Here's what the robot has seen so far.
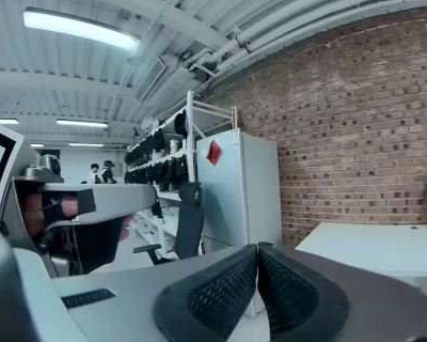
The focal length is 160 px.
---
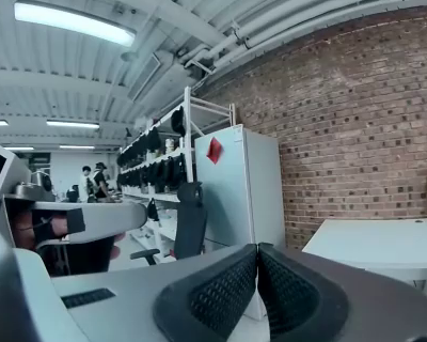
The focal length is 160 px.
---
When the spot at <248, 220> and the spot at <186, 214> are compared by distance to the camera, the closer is the spot at <248, 220>.
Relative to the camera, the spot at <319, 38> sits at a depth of 1.0 meters.
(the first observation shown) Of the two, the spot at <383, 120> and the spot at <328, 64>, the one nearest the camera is the spot at <383, 120>.
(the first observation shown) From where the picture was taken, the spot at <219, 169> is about 1.2 meters away.
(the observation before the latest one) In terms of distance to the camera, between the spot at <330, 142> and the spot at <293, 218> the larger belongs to the spot at <293, 218>.
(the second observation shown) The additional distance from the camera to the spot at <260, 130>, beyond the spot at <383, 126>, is 0.9 meters.
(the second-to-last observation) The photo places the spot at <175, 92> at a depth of 2.4 meters.
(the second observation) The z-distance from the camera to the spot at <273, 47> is 1.4 meters.
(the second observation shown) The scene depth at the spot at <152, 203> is 2.0 meters.
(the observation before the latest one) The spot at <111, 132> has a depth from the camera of 5.0 meters.
